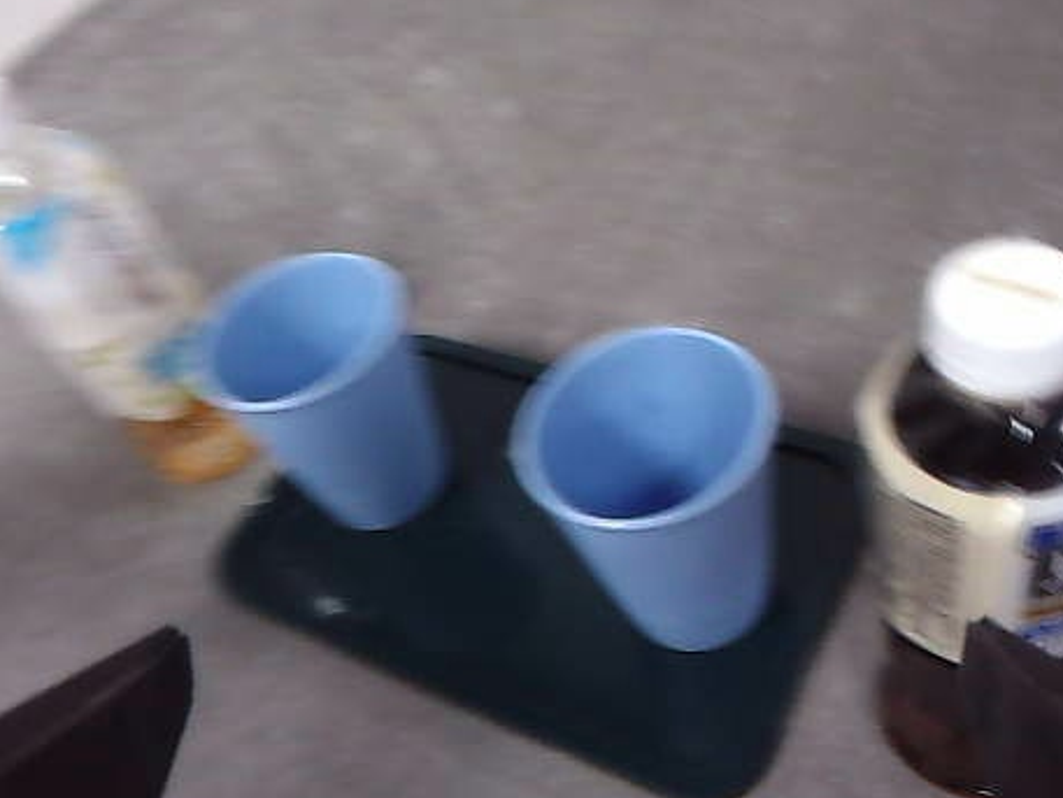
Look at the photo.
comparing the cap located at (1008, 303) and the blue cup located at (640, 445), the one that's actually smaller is the cap.
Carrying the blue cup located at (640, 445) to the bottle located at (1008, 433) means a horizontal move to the right in the frame.
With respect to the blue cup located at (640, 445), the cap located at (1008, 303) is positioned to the right in the frame.
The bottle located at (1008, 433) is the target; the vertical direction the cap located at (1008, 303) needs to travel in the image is down.
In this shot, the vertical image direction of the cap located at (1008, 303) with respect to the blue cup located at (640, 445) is up.
